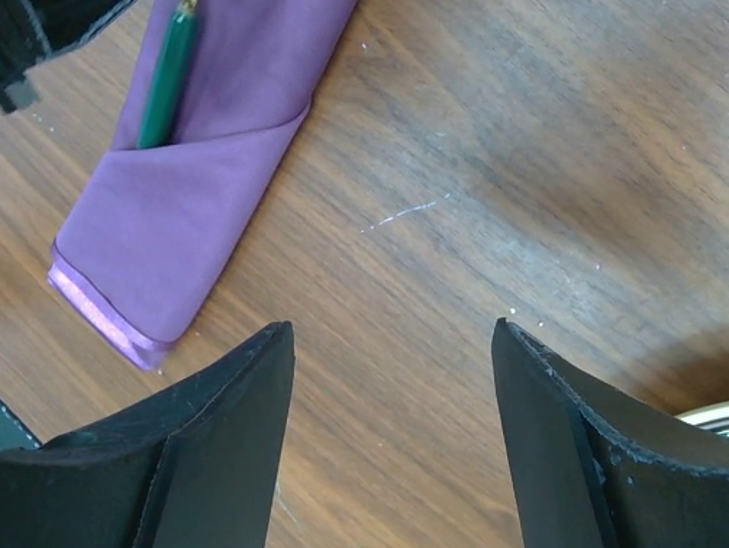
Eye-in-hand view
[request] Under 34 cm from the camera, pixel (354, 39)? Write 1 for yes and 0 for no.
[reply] 1
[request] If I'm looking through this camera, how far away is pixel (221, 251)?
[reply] 27.3 cm
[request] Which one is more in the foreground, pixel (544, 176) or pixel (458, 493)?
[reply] pixel (544, 176)
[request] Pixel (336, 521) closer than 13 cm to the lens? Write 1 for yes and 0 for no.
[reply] 0
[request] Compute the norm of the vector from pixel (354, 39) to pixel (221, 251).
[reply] 11.5 cm
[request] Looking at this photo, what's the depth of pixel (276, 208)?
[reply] 26.6 cm
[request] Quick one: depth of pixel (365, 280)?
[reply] 25.4 cm
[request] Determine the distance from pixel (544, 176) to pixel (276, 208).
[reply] 12.3 cm
